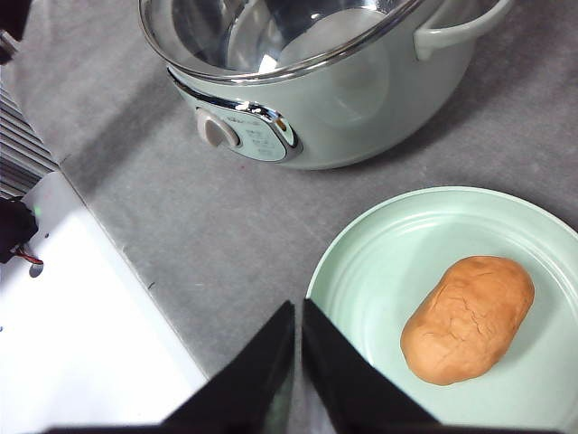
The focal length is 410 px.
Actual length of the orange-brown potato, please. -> 8.9 centimetres
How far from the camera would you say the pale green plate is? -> 30.9 centimetres
